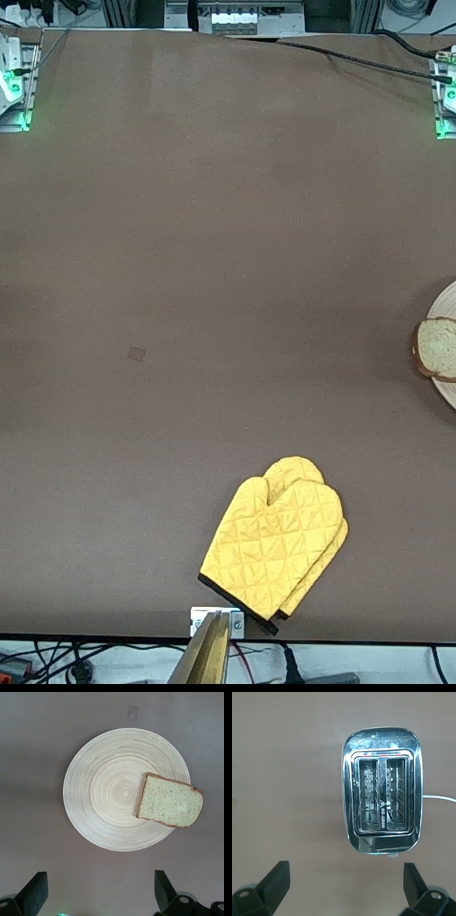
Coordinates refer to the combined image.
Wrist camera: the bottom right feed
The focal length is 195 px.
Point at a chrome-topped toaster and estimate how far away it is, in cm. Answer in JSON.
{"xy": [381, 795], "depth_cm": 37.8}
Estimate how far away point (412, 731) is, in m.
0.53
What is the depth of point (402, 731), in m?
0.36
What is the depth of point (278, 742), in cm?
54.1
